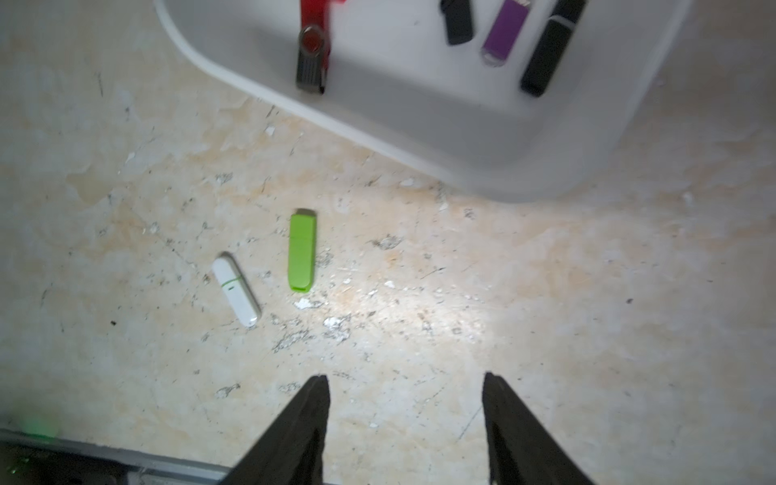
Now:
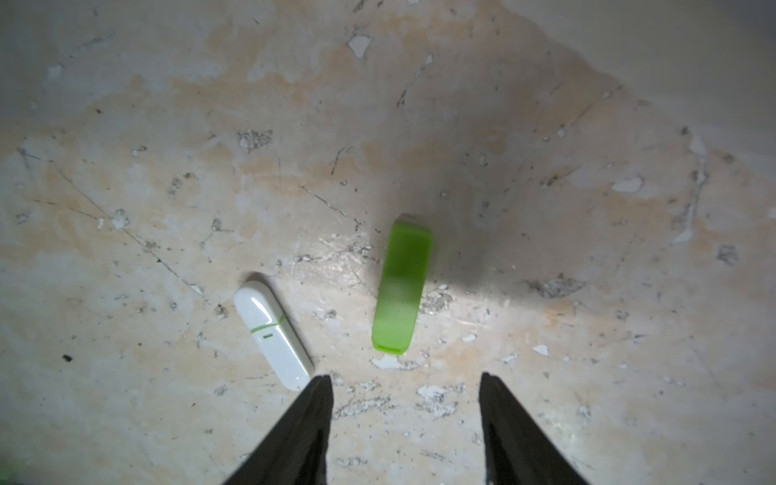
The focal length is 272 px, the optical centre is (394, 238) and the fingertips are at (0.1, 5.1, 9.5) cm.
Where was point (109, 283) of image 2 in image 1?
[144, 268]
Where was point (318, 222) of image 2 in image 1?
[257, 218]
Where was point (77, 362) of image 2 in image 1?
[118, 325]
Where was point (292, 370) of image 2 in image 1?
[247, 314]
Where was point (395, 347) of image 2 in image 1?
[303, 286]
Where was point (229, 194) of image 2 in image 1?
[211, 207]
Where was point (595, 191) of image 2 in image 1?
[392, 187]
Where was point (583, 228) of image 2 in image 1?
[392, 207]
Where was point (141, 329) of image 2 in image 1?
[159, 296]
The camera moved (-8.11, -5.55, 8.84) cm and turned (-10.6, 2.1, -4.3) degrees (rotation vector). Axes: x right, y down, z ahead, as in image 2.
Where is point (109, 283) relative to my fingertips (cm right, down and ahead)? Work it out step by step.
Same point in image 1: (144, 268)
Lens distortion: small
Corrected for the turn = (144, 268) rotated by (10.6, -2.1, 4.3) degrees = (124, 198)
Shift in y = 198 - 283 = -85 px
Pixels from centre = 198 - 238 = -40 px
Depth = (focal length * move down - pixels from centre * move ahead) / shift = (272 * (-5.55) - (-40) * 8.84) / (-85) = (-1509.6 - (-353.6)) / (-85) = -1156 / (-85) = 13.6 cm
Right of the camera ~ -14.3 cm
Down from the camera ~ 2.1 cm
Offset = (right, down, depth) - fingertips = (-14.3, 2.1, 13.6) - (0.1, 5.1, 9.5) = (-14.4, -3.0, 4.1) cm
Between the fingers? no
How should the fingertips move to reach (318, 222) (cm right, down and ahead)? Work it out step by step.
Same point in image 1: (257, 218)
Lens distortion: small
Corrected for the turn = (257, 218) rotated by (10.6, -2.1, 4.3) degrees = (243, 154)
Shift in x = 243 - 318 = -75 px
Pixels from centre = 243 - 394 = -151 px
Depth = (focal length * move right - pixels from centre * move ahead) / shift = (272 * (-8.11) - (-151) * 8.84) / (-75) = (-2205.92 - (-1334.84)) / (-75) = -871.08 / (-75) = 11.6 cm
Right of the camera = (x - centre x) * depth / focal length = (318 - 394) * 11.6 / 272 = -3.2 cm
Down from the camera = (y - centre y) * depth / focal length = (222 - 238) * 11.6 / 272 = -0.7 cm
Offset = (right, down, depth) - fingertips = (-3.2, -0.7, 11.6) - (0.1, 5.1, 9.5) = (-3.3, -5.8, 2.1) cm
Between the fingers? no
